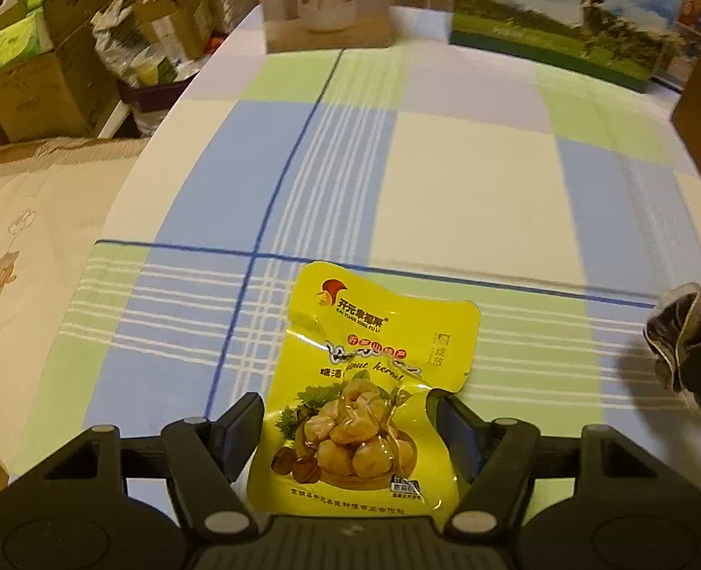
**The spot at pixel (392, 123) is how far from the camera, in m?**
0.337

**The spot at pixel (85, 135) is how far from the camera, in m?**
0.832

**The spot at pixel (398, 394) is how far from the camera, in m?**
0.147

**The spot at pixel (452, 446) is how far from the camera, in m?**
0.116

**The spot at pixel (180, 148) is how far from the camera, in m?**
0.319

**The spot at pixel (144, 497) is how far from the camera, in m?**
0.172

